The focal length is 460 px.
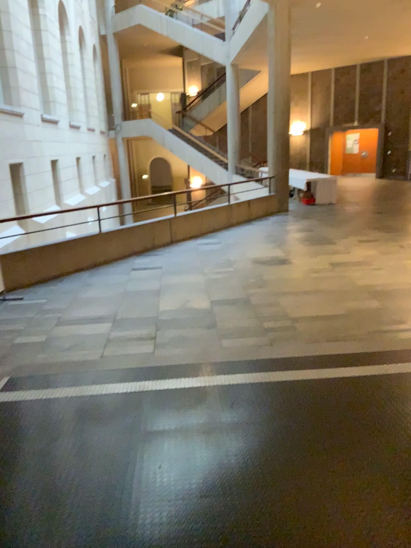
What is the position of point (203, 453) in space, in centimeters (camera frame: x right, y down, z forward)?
(-1, 102, 250)

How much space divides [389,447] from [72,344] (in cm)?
283

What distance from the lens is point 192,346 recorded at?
406 centimetres

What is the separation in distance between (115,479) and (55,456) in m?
0.44

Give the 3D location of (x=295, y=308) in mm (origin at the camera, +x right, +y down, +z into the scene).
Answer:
(962, 427, 4832)

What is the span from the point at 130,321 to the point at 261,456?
251 centimetres

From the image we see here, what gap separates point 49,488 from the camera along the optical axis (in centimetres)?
228

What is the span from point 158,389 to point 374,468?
1537 millimetres

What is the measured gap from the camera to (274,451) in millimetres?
2494

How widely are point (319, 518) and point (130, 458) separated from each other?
103cm

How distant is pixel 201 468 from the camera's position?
237 centimetres

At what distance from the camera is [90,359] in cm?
388

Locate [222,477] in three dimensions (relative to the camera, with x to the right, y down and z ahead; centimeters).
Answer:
(9, 106, 230)

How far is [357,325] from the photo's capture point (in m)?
4.34

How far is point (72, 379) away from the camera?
3502mm

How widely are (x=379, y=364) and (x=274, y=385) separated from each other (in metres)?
0.89

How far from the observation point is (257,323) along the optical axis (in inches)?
177

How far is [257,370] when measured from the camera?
139 inches
